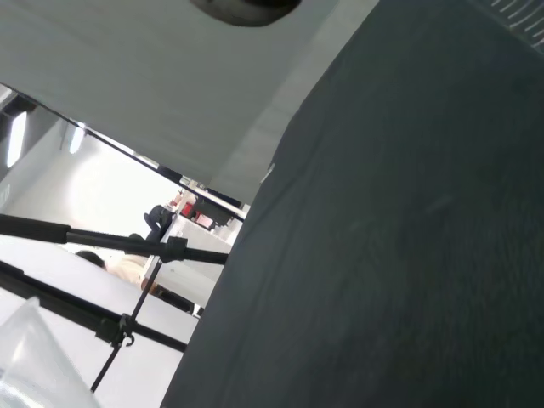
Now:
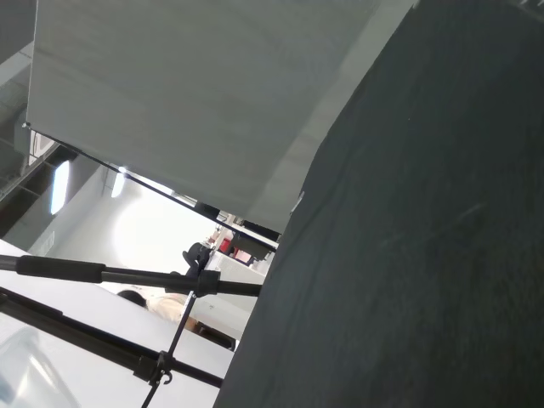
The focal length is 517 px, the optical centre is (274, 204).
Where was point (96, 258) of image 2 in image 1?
[54, 216]
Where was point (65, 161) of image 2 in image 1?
[23, 111]
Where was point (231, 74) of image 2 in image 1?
[205, 38]
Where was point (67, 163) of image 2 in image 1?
[25, 114]
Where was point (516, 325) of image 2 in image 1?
[477, 314]
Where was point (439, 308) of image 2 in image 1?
[407, 293]
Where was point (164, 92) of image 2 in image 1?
[135, 51]
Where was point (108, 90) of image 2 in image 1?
[75, 45]
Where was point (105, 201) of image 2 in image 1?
[63, 156]
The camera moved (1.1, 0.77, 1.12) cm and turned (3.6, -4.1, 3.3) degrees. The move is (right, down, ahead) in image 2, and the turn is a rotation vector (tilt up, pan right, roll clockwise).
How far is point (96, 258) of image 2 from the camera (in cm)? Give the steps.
Same point in image 1: (54, 216)
Lens distortion: small
Without the rotation = (54, 216) rotated by (-3.6, 4.1, -3.3) degrees = (98, 259)
Disparity in x = 98 - 96 = 2 px, too small to triangulate
Estimated depth ~ 722.8 cm
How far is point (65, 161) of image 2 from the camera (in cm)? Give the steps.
Same point in image 1: (23, 111)
Lens distortion: small
Without the rotation = (23, 111) rotated by (-3.6, 4.1, -3.3) degrees = (65, 160)
Disparity in y = 160 - 161 = -1 px, too small to triangulate
Estimated depth ~ 697.1 cm
